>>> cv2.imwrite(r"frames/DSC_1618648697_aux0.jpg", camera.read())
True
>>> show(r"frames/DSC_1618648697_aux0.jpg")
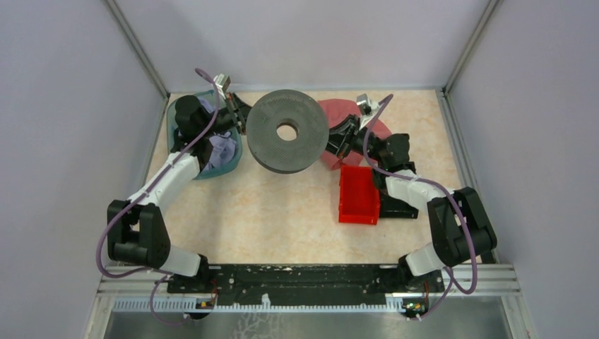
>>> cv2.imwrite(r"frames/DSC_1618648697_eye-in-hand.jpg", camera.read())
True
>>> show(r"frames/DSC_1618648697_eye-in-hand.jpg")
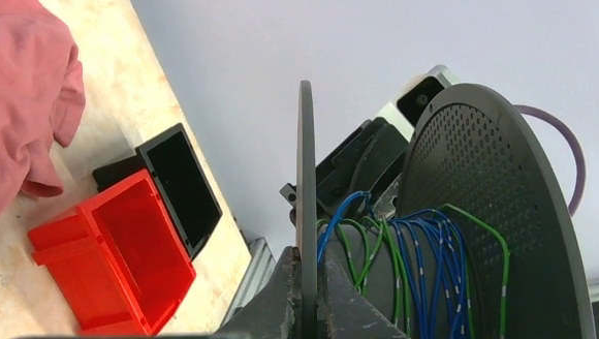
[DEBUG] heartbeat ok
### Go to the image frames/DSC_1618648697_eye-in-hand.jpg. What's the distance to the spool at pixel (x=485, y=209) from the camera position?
15.3 centimeters.

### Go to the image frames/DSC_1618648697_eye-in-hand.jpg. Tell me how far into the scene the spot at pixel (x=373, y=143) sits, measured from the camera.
31.8 centimeters.

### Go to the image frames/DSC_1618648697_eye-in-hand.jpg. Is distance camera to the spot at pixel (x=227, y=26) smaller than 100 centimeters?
Yes.

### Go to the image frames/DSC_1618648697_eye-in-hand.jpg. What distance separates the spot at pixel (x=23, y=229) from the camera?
42.2 centimeters.

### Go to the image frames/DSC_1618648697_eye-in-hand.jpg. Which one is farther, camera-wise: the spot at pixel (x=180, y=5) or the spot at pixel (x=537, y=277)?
The spot at pixel (x=180, y=5).

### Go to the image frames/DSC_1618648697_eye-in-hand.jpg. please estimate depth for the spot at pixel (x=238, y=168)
90.4 centimeters.

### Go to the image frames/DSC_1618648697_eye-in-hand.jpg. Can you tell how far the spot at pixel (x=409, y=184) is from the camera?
23.4 centimeters.

